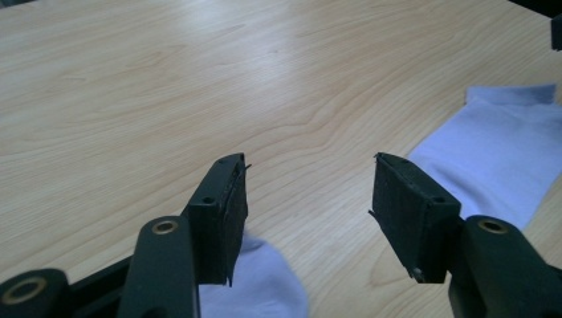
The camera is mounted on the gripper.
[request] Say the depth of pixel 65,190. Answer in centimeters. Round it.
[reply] 19 centimeters, roughly.
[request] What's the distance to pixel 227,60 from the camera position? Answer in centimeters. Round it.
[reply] It's roughly 28 centimeters from the lens.
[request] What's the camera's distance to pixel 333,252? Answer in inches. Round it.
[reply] That's 7 inches.
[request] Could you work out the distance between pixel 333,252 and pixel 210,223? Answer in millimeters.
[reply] ~116 millimeters
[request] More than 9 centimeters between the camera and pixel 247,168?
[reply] Yes.
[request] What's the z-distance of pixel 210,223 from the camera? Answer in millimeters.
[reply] 72 millimeters, roughly.
